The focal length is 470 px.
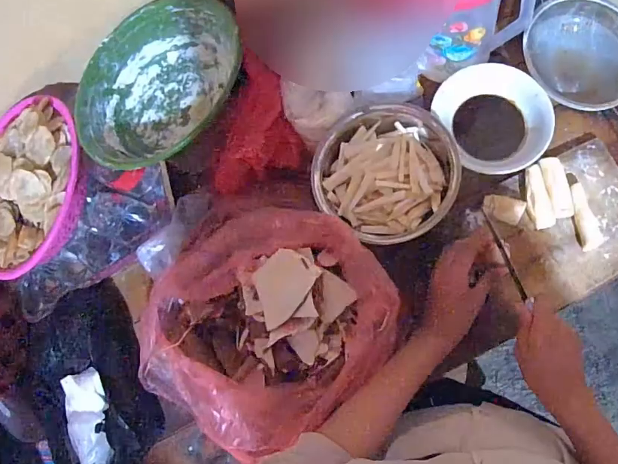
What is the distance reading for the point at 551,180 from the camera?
20.36 inches

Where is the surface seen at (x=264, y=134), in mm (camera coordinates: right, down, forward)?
(-60, -120, 576)

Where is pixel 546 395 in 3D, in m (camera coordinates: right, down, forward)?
(0.225, 0.164, 0.393)

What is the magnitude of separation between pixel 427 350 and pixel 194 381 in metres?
0.285

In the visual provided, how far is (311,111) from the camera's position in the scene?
0.560 m

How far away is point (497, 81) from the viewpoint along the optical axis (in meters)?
0.557

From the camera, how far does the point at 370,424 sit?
445 millimetres

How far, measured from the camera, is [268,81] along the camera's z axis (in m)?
0.563

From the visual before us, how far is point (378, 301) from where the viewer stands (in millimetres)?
494

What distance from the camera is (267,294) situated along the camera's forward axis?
50.8cm

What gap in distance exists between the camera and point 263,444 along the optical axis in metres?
0.513

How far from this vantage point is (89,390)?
556 millimetres

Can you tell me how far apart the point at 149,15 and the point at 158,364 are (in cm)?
45.8

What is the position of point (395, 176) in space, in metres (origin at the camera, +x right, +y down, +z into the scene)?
(0.102, -0.066, 0.545)
